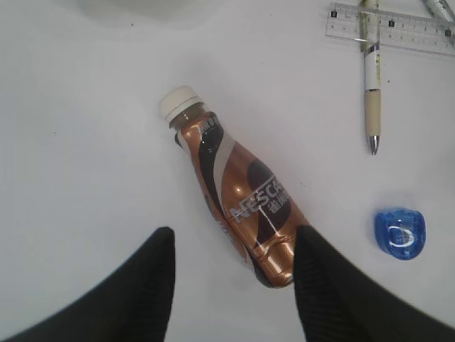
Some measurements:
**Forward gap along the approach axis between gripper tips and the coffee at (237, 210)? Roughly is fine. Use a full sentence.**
In the gripper's forward direction, the gap from the tips to the coffee at (237, 210) measures 12 cm.

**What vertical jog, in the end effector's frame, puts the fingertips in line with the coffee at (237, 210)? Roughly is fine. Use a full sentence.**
The up/down move of the end effector in its own frame that lines it up with the coffee at (237, 210) is 5 cm down.

